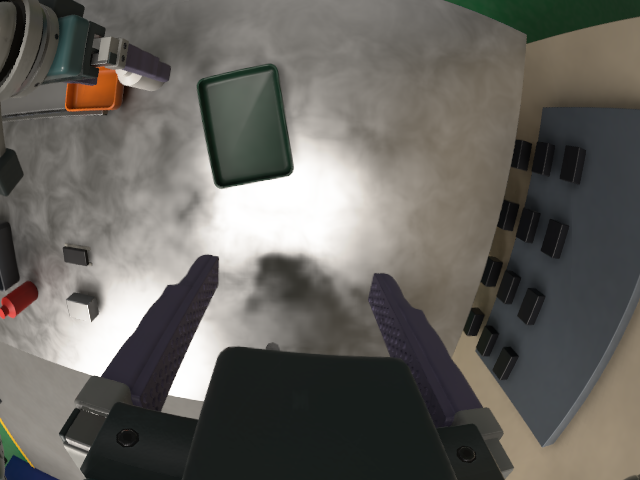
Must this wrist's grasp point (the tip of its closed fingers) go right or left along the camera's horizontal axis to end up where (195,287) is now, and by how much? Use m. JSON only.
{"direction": "left", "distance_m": 0.039}

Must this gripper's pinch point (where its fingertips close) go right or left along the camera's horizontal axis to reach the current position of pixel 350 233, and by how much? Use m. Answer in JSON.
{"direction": "right", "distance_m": 0.054}

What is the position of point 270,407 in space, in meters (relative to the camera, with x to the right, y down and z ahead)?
(-0.006, 0.021, 0.036)

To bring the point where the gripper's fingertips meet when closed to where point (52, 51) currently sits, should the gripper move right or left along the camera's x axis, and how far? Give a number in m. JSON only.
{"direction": "left", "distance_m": 0.147}

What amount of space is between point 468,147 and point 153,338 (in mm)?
432

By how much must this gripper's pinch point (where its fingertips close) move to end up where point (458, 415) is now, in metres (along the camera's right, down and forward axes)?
(0.051, 0.028, -0.093)

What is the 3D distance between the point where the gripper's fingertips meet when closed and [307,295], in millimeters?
292

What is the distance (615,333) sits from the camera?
0.298m

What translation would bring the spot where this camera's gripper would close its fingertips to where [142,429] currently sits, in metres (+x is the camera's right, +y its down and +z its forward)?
(-0.021, 0.016, -0.119)

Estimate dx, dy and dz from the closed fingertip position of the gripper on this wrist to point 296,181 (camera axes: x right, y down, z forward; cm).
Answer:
(-1.7, -9.5, 23.4)

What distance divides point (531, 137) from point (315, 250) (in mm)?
530

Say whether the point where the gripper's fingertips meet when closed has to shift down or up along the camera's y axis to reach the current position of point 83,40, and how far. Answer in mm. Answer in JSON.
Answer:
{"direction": "up", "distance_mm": 147}

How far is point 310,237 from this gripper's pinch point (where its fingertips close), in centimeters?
26.0

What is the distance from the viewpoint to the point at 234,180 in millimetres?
391

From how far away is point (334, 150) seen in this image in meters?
0.391

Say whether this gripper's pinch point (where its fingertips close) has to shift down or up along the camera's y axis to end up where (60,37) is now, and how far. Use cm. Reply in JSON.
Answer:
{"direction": "up", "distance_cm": 14.4}

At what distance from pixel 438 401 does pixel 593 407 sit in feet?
1.651

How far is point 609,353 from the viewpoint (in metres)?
0.310

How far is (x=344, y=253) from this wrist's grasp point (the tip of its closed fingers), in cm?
27.3

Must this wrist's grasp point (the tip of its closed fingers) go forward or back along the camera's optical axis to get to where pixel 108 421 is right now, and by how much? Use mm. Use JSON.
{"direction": "back", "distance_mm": 121}
